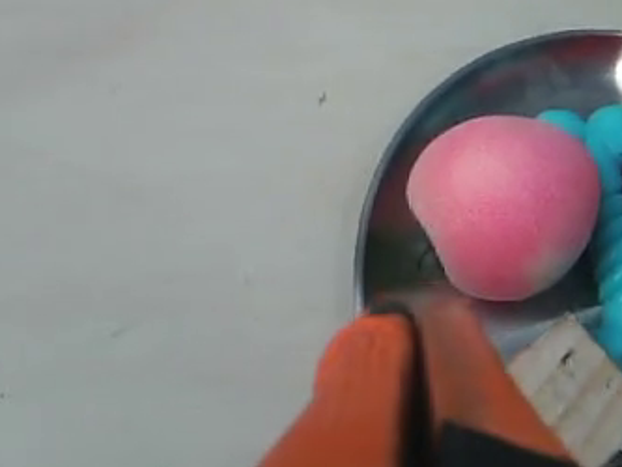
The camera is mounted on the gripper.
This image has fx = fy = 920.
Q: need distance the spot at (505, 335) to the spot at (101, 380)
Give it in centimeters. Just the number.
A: 16.9
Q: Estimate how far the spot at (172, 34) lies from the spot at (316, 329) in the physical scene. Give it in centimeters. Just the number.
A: 16.2
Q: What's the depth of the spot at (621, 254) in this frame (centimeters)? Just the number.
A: 39.7
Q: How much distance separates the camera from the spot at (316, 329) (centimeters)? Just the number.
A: 40.3
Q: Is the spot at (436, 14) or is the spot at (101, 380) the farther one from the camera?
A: spot at (436, 14)
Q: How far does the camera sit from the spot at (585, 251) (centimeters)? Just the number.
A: 41.4
